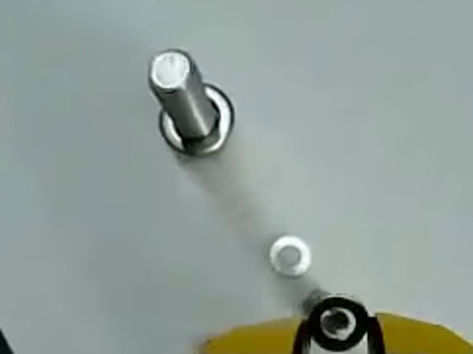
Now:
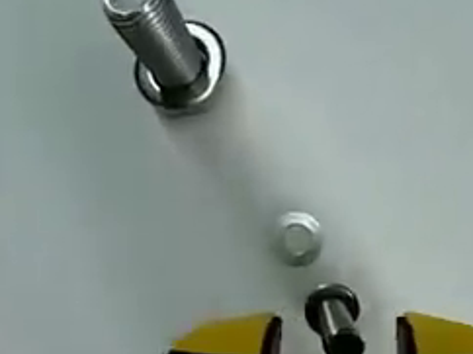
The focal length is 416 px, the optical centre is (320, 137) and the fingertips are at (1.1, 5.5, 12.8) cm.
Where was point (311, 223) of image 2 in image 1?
[302, 245]
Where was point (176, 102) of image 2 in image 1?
[193, 150]
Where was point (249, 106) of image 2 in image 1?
[252, 151]
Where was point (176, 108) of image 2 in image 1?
[193, 154]
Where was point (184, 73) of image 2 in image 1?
[201, 128]
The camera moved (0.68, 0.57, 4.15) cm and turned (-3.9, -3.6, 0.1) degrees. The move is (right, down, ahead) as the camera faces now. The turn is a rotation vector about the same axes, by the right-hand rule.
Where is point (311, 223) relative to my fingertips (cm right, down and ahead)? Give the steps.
In image 1: (302, 245)
Lens distortion: small
With the camera's turn undone = (302, 245) rotated by (3.9, 3.6, -0.1) degrees = (328, 215)
Shift in x = 328 - 311 = 17 px
Pixels from centre = 328 - 320 = 8 px
Depth = (focal length * move right - pixels from centre * move ahead) / shift = (416 * 0.68 - 8 * 4.15) / 17 = (282.88 - 33.2) / 17 = 249.68 / 17 = 14.7 cm
Right of the camera = (x - centre x) * depth / focal length = (311 - 320) * 14.7 / 416 = -0.3 cm
Down from the camera = (y - centre y) * depth / focal length = (223 - 137) * 14.7 / 416 = 3.0 cm
From the fingertips = (right, down, depth) - fingertips = (-0.3, 3.0, 14.7) - (1.1, 5.5, 12.8) = (-1.4, -2.5, 1.9) cm
Between the fingers? no
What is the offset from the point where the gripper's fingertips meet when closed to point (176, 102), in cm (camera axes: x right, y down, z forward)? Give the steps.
In image 1: (193, 150)
Lens distortion: small
With the camera's turn undone = (193, 150) rotated by (3.9, 3.6, -0.1) degrees = (221, 122)
Shift in x = 221 - 176 = 45 px
Pixels from centre = 221 - 320 = -99 px
Depth = (focal length * move right - pixels from centre * move ahead) / shift = (416 * 0.68 - (-99) * 4.15) / 45 = (282.88 - (-410.85)) / 45 = 693.73 / 45 = 15.4 cm
Right of the camera ~ -5.6 cm
Down from the camera ~ -1.4 cm
From the fingertips = (right, down, depth) - fingertips = (-5.6, -1.4, 15.4) - (1.1, 5.5, 12.8) = (-6.7, -6.9, 2.6) cm
Between the fingers? no
